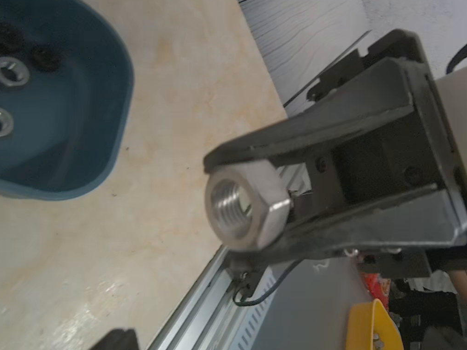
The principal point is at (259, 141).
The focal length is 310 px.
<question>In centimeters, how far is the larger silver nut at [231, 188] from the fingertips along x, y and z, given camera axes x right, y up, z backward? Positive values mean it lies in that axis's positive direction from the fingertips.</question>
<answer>(-1.1, 4.3, 0.8)</answer>
